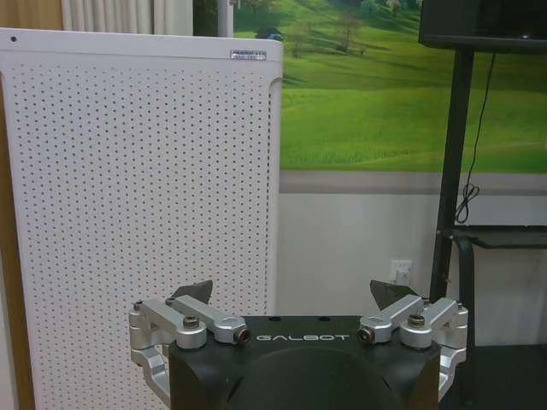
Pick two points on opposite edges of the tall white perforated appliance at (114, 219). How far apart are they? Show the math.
True size ≈ 54.1 cm
Edge pixels: (16, 219), (277, 219)
Size in the image = 277 - 16 = 261 px
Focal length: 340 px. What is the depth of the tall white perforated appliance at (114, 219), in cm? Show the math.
Distance = focal length * true size / size in the image = 340 * 54.1 / 261 = 70.5 cm
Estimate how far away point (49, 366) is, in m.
0.75
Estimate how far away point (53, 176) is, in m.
0.68
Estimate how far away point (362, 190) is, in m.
1.25
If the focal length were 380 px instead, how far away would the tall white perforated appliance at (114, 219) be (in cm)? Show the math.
Distance = focal length * true size / size in the image = 380 * 54.1 / 261 = 78.8 cm
